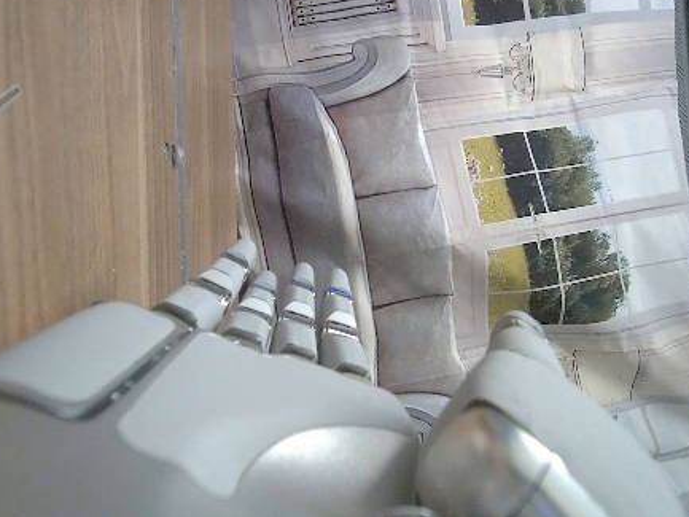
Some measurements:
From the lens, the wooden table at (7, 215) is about 5.9 in away.
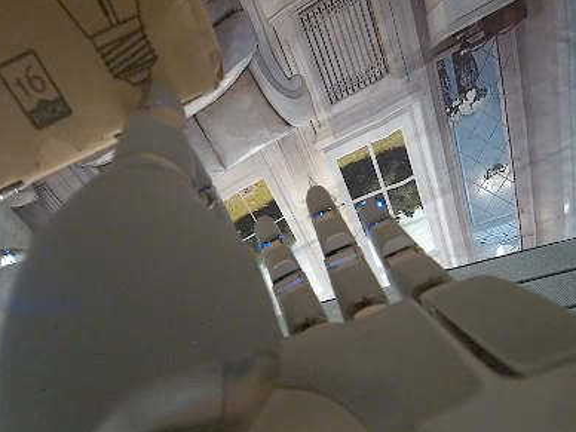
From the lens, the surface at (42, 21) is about 4.6 in away.
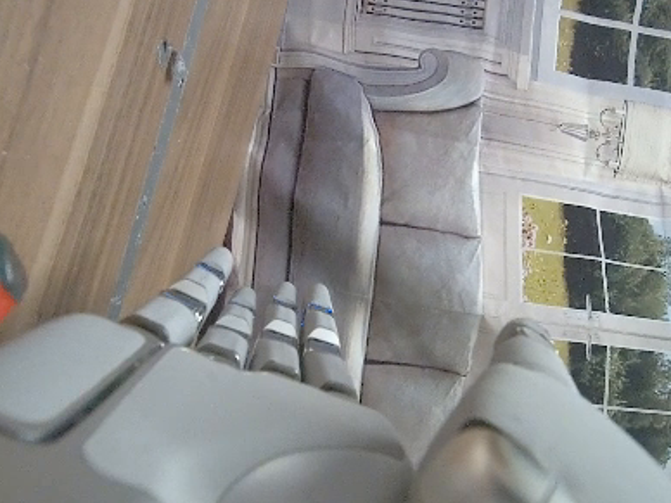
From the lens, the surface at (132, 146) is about 9.7 in away.
